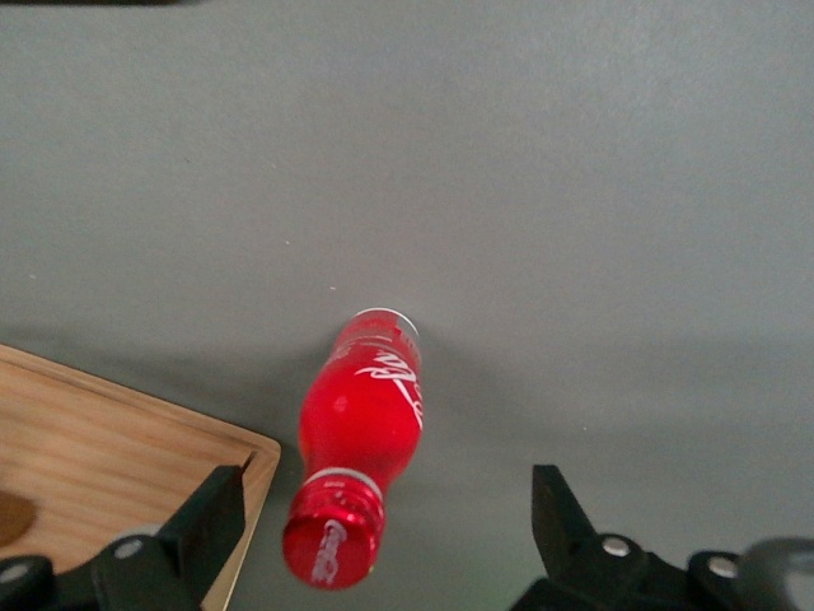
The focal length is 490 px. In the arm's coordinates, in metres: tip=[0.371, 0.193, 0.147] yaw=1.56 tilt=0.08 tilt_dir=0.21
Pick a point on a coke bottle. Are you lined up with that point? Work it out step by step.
Coke bottle: pixel (360, 437)
Going straight down, the gripper lands at: (386, 422)
Gap right in the image ≈ -0.010 m
Gap up in the image ≈ -0.002 m
Image right, in the arm's axes = (cos(yaw), sin(yaw)) = (cos(1.56), sin(1.56)) = (0.011, 1.000)
Image up, in the arm's axes = (-sin(yaw), cos(yaw)) = (-1.000, 0.011)
Move = gap right · image right + gap up · image up = -0.010 · (0.011, 1.000) + (-0.002) · (-1.000, 0.011) = (0.002, -0.010) m
Target = tip + move = (0.371, 0.193) + (0.002, -0.010) = (0.373, 0.183) m
Length of the move = √(0.002² + (-0.010)²) = 0.010 m
Lined up (within 0.02 m)? 0.010 < 0.02, so yes
